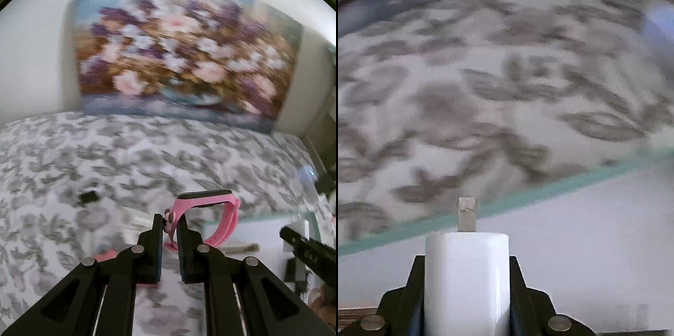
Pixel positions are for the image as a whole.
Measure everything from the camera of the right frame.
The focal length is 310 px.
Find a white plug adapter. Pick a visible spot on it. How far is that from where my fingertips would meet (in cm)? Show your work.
Where the fingertips would meet: at (463, 268), depth ≈ 12.9 cm
White plug adapter: at (466, 302), depth ≈ 8.4 cm
Ahead = object depth - fingertip depth = 8.4 - 12.9 = -4.5 cm
Right of the fingertips ≈ 0.0 cm
Down from the fingertips ≈ -0.3 cm
Distance = √(ahead² + right² + down²) = √((-4.5)² + 0.0² + (-0.3)²) = 4.5 cm
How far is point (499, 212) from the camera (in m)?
0.18
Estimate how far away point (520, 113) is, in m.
0.23
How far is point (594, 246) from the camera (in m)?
0.18
